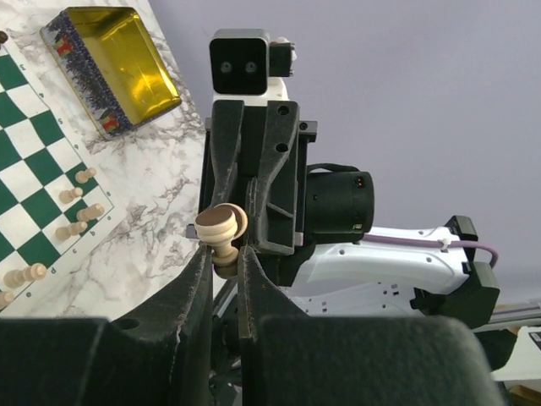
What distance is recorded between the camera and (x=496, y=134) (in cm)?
70.2

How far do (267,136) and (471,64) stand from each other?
1.962 feet

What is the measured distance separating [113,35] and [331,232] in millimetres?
517

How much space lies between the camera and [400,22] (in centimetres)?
66.8

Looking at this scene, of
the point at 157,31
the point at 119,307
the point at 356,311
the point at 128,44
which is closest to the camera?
the point at 119,307

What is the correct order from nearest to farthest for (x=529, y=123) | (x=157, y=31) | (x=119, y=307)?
(x=119, y=307)
(x=529, y=123)
(x=157, y=31)

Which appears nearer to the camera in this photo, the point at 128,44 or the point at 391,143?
the point at 128,44

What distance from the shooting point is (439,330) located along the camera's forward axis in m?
0.04

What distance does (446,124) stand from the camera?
71.6 centimetres

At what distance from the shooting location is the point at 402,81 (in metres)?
0.70

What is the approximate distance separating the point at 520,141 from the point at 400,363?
0.81 m

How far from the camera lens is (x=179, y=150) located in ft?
2.26

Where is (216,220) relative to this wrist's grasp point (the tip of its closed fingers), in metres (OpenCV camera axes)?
(-0.002, -0.014, -0.010)

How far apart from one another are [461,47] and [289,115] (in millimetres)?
569

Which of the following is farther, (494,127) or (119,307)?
(494,127)

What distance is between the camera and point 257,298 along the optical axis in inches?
3.54

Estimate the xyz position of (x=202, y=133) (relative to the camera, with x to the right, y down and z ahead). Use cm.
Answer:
(-14.8, -15.0, 78.5)

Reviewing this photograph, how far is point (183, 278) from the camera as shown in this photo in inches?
4.08

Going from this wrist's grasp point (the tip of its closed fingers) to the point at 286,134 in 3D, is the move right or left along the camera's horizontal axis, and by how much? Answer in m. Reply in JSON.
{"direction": "right", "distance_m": 0.028}

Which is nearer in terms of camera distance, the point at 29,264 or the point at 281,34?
the point at 29,264

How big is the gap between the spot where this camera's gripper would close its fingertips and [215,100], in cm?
14.0

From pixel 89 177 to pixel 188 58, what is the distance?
17.40 inches

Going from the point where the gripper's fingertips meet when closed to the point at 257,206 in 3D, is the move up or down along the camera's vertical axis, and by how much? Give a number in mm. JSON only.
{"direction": "up", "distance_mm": 19}

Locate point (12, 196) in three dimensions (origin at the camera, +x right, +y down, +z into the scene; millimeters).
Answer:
(-276, -7, 369)

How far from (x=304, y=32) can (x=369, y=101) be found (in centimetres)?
18.3

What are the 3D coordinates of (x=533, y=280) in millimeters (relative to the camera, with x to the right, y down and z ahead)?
(544, 161, 791)

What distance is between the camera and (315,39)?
71.2 centimetres
